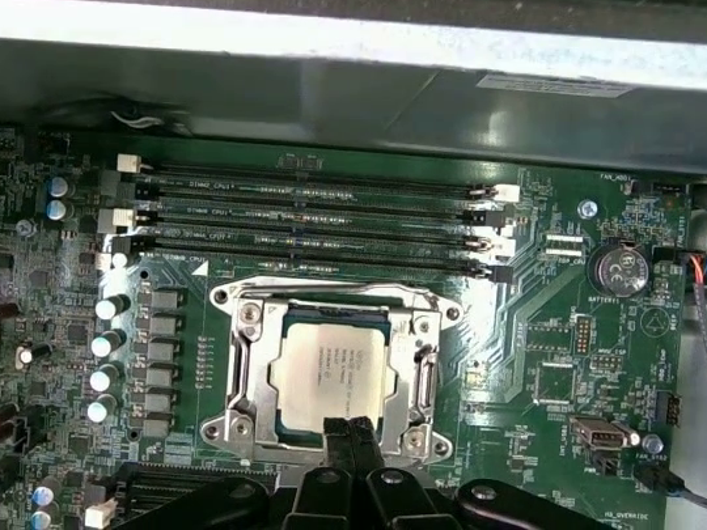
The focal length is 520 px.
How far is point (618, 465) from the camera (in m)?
0.20
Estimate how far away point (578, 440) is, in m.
0.21
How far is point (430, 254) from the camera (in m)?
0.21
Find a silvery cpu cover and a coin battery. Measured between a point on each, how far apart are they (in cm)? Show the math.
Silvery cpu cover: pixel (424, 363), depth ~ 20.6 cm
Coin battery: pixel (621, 270), depth ~ 20.6 cm
Gap across the image ~ 8.7 cm
Depth gap = 20.6 - 20.6 = 0.0 cm
Distance = sqrt(gap across the image**2 + depth gap**2) = sqrt(8.7**2 + 0.0**2) = 8.7 cm
